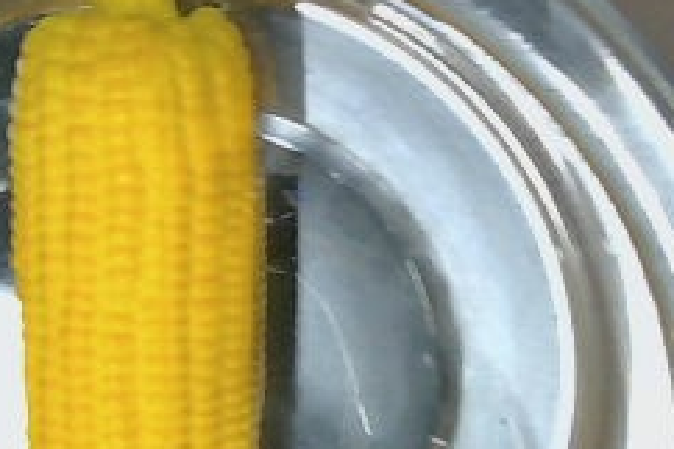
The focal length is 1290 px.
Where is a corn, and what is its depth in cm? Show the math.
Position in the image: (137, 232)
Edge pixels: (26, 382), (260, 376)
Size in pixels = √((260 − 26)² + (382 − 376)²) = 234 px
Real size ≈ 4.9 cm
Distance = focal length × real size / size in pixels = 1290 × 4.9 / 234 = 27.0 cm
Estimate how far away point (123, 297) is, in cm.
26.1
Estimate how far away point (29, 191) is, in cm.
26.5
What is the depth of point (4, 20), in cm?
28.5
